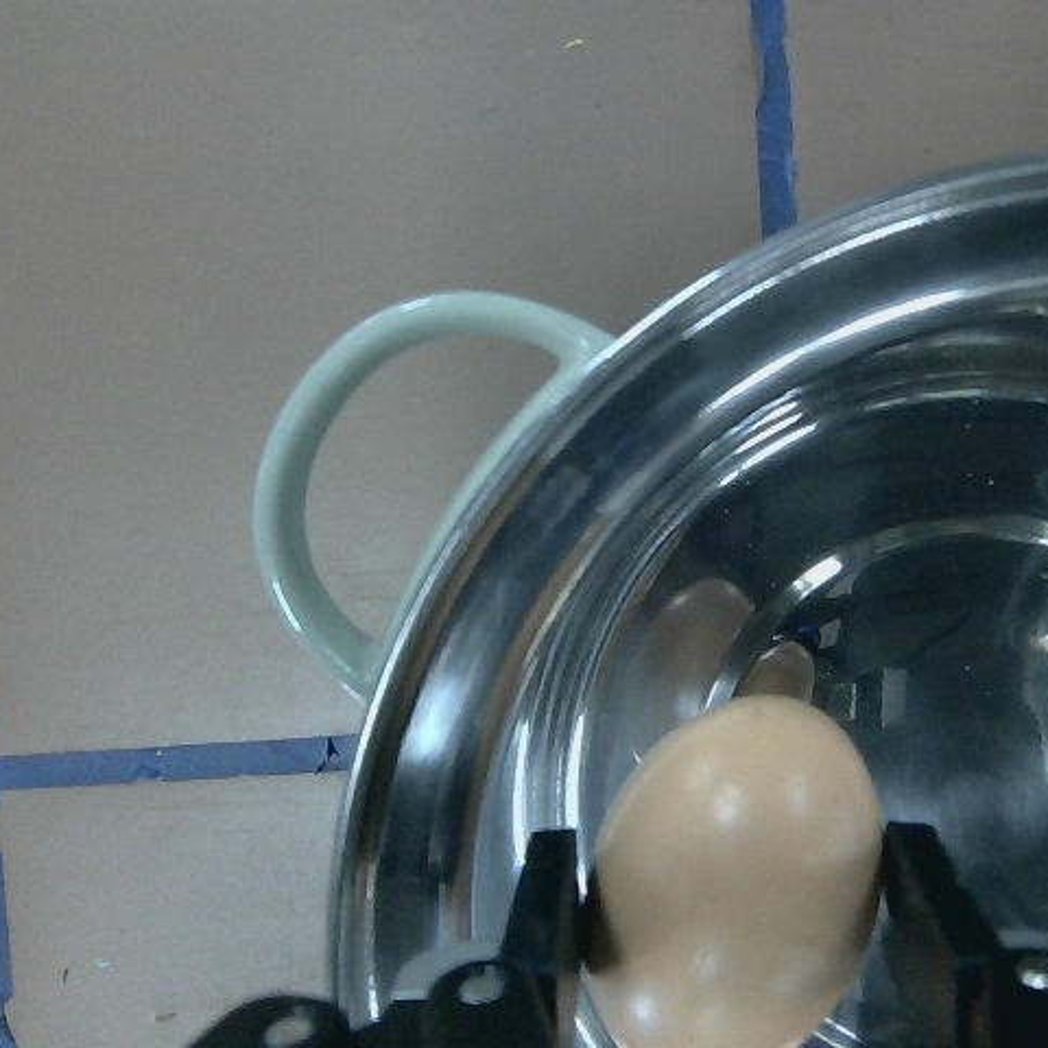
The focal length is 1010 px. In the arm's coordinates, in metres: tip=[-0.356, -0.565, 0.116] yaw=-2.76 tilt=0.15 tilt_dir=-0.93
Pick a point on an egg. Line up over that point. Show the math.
Egg: at (739, 846)
Going straight down, the gripper lands at: (728, 890)
Offset right in the image ≈ 0.002 m
Offset up in the image ≈ 0.012 m
Image right, in the arm's axes = (cos(yaw), sin(yaw)) = (cos(-2.76), sin(-2.76)) = (-0.928, -0.372)
Image up, in the arm's axes = (-sin(yaw), cos(yaw)) = (0.372, -0.928)
Move = offset right × image right + offset up × image up = 0.002 × (-0.928, -0.372) + 0.012 × (0.372, -0.928) = (0.003, -0.012) m
New position = tip + move = (-0.356, -0.565) + (0.003, -0.012) = (-0.353, -0.577) m
Distance to move = √(0.003² + (-0.012)²) = 0.012 m
Lined up before moving (within 0.02 m)? 0.012 < 0.02, so yes
